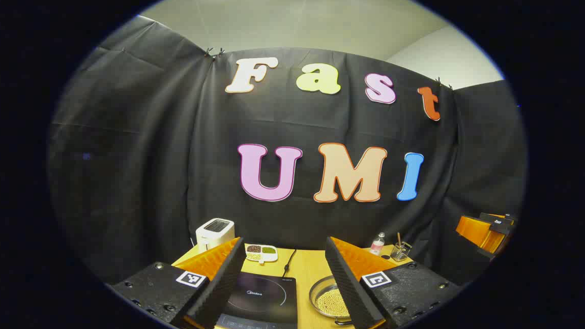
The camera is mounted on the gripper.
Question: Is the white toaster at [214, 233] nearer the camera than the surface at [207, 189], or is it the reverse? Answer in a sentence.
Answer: I'd say the white toaster at [214, 233].

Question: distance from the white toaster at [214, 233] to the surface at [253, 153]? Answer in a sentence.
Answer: It's about 17.8 in.

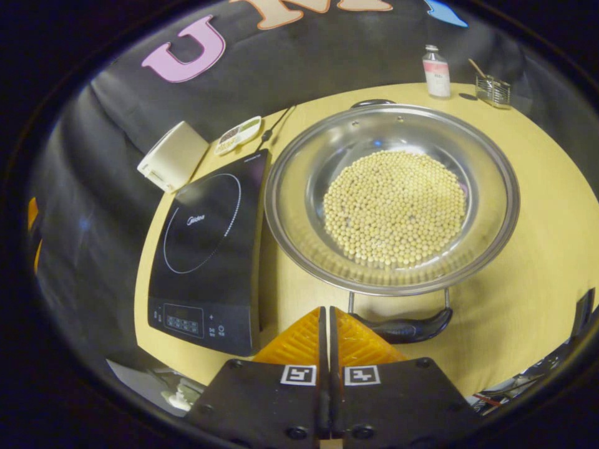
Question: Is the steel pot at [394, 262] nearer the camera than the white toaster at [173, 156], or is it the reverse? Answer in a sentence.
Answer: I'd say the steel pot.

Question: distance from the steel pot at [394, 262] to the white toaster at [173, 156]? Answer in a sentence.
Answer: It's about 24.1 in.

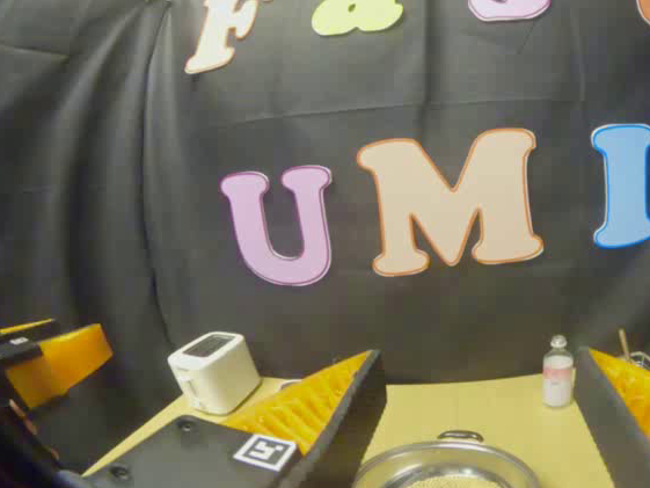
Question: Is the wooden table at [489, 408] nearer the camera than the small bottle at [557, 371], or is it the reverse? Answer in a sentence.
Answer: I'd say the small bottle.

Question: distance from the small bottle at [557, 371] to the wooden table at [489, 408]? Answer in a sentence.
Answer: It's about 7.0 in.

